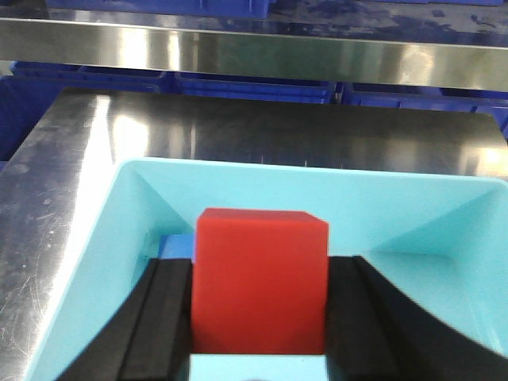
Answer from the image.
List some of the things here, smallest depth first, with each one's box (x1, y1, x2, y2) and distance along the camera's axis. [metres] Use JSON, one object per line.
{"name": "blue block", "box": [158, 233, 195, 261], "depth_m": 0.342}
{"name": "light blue plastic bin", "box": [29, 159, 508, 381], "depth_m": 0.367}
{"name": "blue plastic crate", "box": [0, 76, 159, 160], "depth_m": 1.055}
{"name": "blue plastic crate", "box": [175, 73, 336, 104], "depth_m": 1.065}

